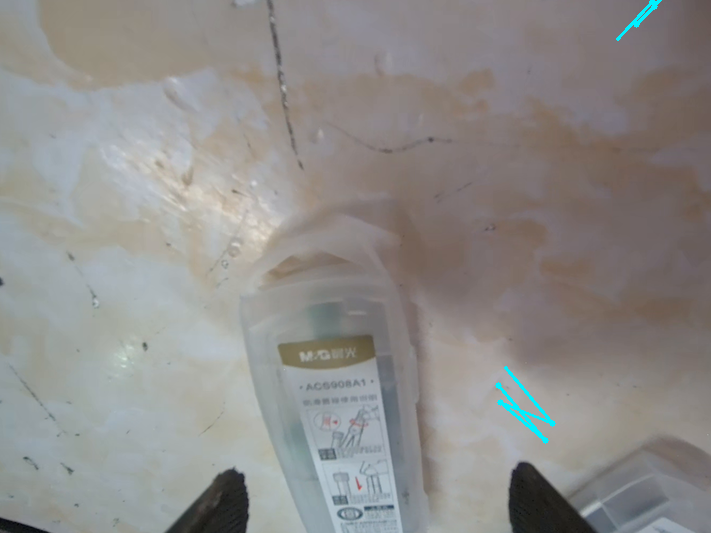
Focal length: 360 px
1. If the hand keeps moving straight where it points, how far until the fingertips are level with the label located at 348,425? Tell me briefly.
Estimated 1.3 cm.
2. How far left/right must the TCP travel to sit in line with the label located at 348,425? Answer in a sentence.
My estimate is 0.9 cm left.
